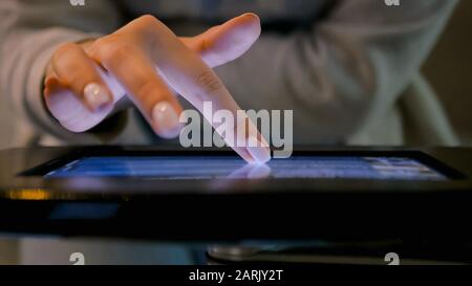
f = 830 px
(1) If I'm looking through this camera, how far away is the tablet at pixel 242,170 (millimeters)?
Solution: 384
